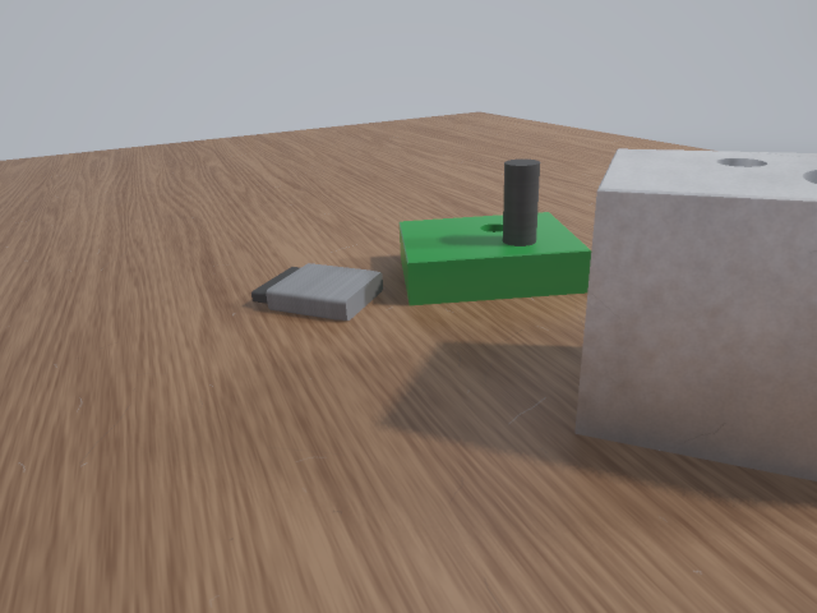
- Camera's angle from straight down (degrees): 65
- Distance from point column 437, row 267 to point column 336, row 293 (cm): 4.2
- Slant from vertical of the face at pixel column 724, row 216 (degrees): 0
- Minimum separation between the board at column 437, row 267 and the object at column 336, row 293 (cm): 1.0
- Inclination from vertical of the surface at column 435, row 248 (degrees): 90
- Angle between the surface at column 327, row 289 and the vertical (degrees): 90
